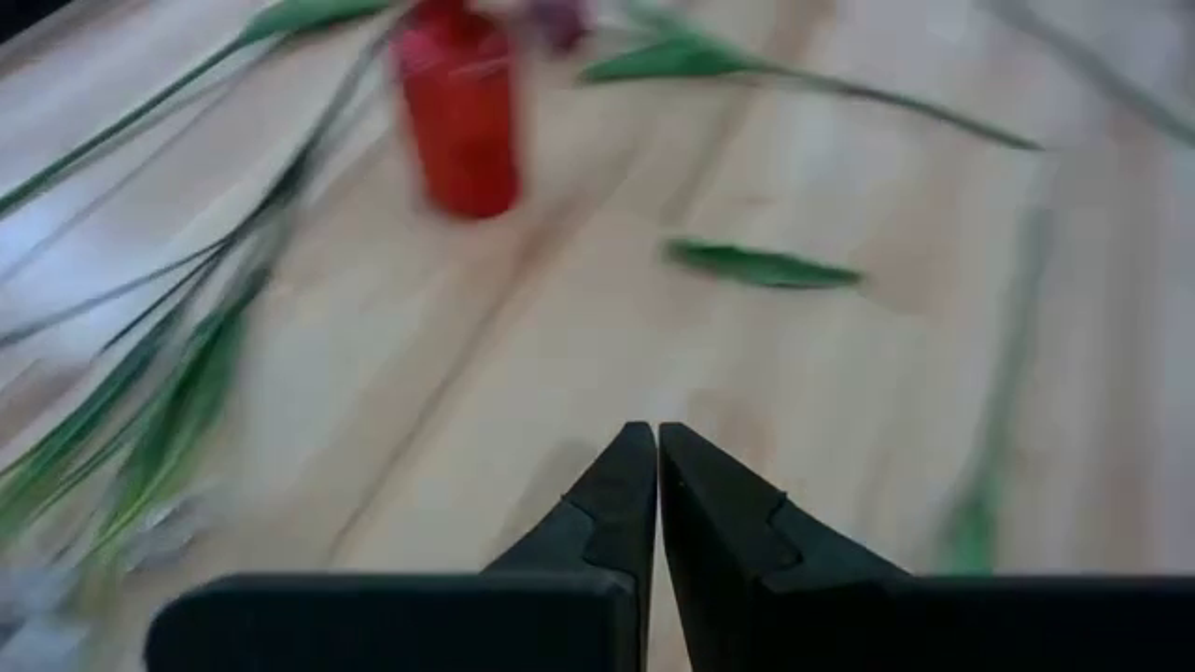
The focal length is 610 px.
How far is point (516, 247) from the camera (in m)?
0.312
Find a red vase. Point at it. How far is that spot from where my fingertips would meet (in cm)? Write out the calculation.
Where the fingertips would meet: pixel (658, 447), depth ~ 11.0 cm
Red vase: pixel (450, 47), depth ~ 24.1 cm
Ahead = object depth - fingertip depth = 24.1 - 11.0 = 13.1 cm
Right of the fingertips ~ -7.1 cm
Down from the fingertips ~ -13.7 cm
Total distance = sqrt(ahead**2 + right**2 + down**2) = sqrt(13.1**2 + (-7.1)**2 + (-13.7)**2) = 20.2 cm
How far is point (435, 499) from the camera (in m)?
0.250
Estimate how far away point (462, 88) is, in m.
0.249
